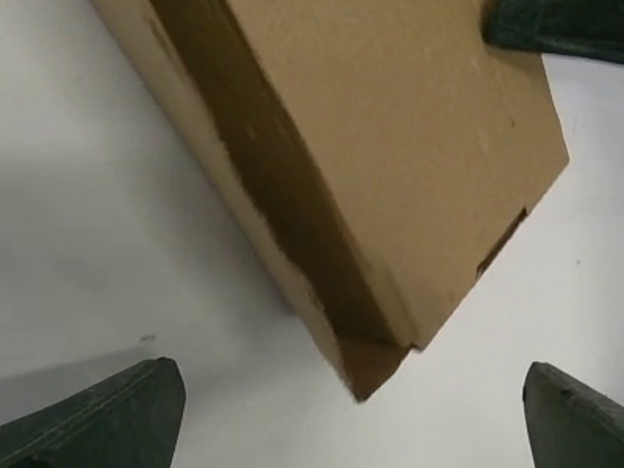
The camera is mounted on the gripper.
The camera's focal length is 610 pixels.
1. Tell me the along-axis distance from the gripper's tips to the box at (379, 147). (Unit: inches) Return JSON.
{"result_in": 1.5}
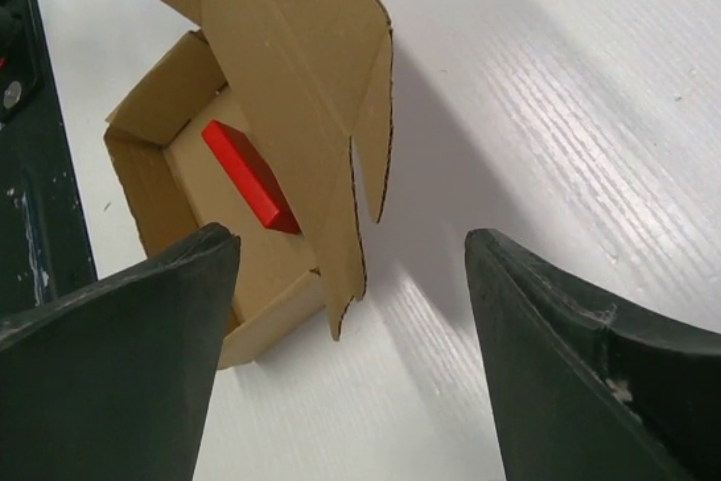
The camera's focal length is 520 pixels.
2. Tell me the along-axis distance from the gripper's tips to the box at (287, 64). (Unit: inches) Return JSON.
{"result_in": 3.2}
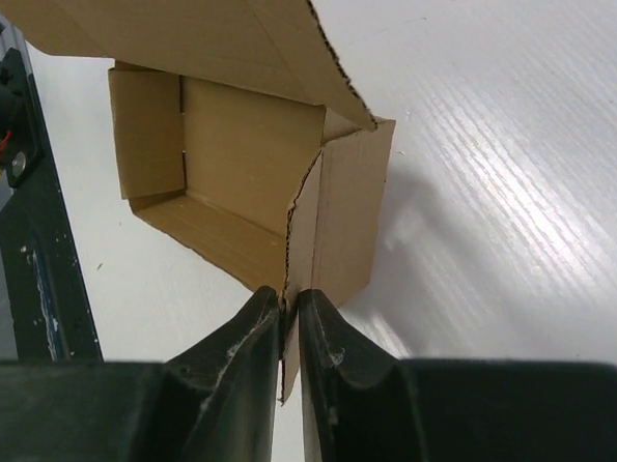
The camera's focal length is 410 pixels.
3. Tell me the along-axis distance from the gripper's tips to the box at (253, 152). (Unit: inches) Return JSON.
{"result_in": 5.0}
